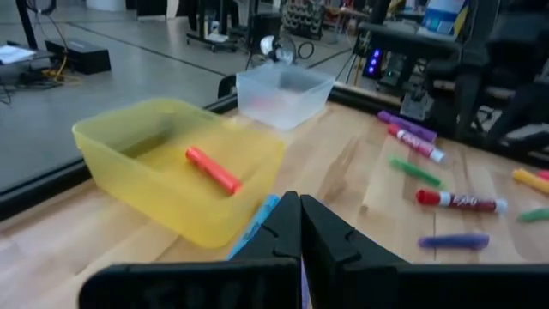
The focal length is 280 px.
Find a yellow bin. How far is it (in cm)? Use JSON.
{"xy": [134, 140], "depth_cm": 33.6}
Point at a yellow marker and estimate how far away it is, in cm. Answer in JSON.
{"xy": [523, 176], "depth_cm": 44.7}
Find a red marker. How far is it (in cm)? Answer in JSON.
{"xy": [430, 197], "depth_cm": 35.6}
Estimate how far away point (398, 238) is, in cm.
30.2
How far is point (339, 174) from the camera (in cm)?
38.9
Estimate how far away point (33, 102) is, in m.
2.071
